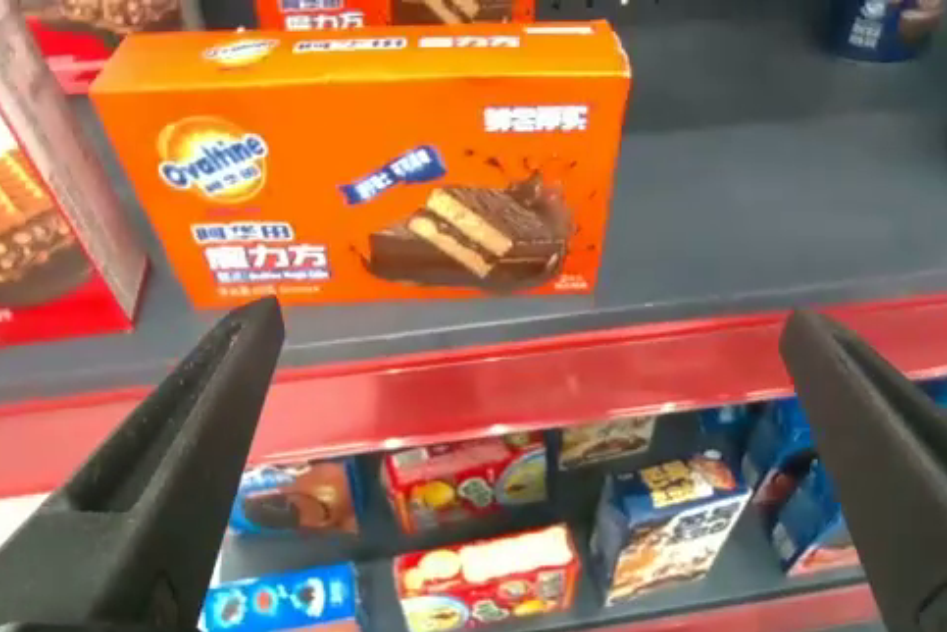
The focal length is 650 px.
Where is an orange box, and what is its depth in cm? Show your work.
Position in the image: (373, 163)
Endpoints: (126, 172), (614, 158)
Size in the image = √((614 − 126)² + (172 − 158)²) = 488 px
True size ≈ 16.8 cm
Depth = focal length × true size / size in the image = 650 × 16.8 / 488 = 22.4 cm
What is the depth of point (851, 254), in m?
0.30
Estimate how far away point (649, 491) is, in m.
0.49
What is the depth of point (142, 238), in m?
0.30
